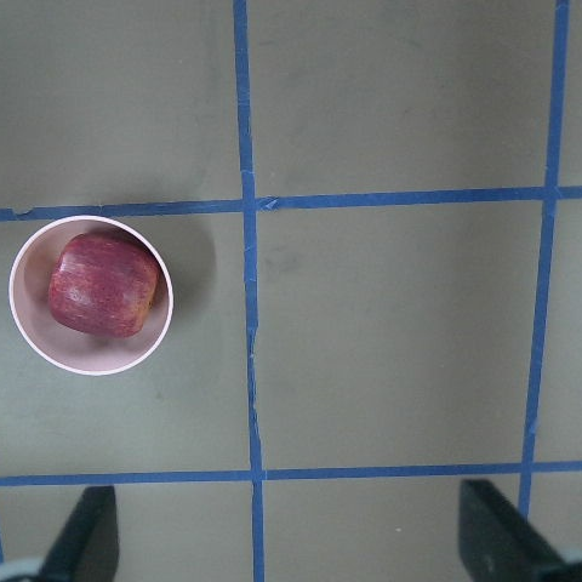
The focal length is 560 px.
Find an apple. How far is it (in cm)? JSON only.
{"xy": [107, 273], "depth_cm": 39.8}
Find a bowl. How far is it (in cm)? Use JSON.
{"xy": [79, 352], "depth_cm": 43.2}
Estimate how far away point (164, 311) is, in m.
0.428
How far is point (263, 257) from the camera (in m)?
0.453
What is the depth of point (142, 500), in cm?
50.4
